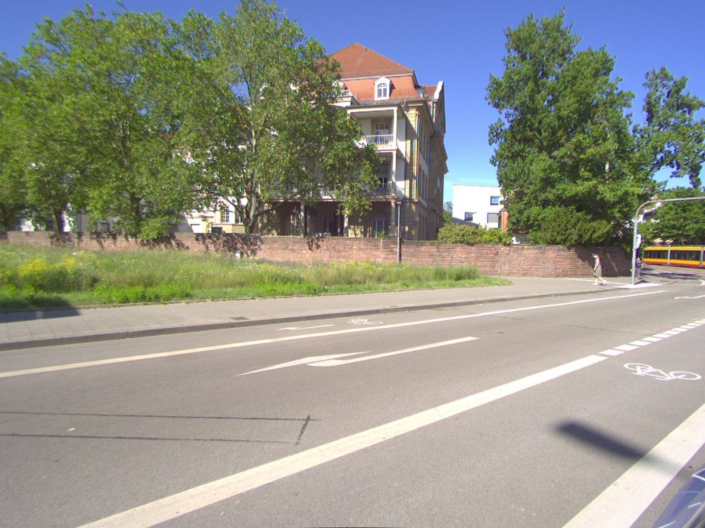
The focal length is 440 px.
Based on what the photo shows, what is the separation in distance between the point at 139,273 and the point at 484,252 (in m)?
23.2

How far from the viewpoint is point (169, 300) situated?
1134cm

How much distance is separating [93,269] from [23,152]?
25255mm

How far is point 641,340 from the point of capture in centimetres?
818

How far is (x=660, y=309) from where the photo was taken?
13393 millimetres

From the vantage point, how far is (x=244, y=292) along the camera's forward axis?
13.0 m

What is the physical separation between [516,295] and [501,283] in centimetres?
461

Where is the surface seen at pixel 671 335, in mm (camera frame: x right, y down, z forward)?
(6518, 1396, 8904)

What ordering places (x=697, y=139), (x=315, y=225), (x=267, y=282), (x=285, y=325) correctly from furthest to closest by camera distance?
1. (x=315, y=225)
2. (x=697, y=139)
3. (x=267, y=282)
4. (x=285, y=325)

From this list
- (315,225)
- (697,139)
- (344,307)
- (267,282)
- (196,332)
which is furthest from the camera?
(315,225)

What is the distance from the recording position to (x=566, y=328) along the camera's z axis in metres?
9.71

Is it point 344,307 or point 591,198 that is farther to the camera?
point 591,198

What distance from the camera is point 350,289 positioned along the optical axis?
50.6ft

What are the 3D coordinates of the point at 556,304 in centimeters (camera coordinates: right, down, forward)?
(690, 132, 1477)

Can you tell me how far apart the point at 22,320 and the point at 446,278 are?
54.7 feet

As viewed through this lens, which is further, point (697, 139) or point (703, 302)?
point (697, 139)

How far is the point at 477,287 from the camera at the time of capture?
19.0 meters

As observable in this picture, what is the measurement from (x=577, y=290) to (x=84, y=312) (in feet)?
63.2

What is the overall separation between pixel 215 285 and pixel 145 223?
23.5 meters

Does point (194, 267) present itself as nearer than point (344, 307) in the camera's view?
No

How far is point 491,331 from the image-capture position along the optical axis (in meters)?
9.08

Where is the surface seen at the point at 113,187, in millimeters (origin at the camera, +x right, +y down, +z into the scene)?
(-19843, -6155, 36459)

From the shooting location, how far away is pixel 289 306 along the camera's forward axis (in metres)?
11.7
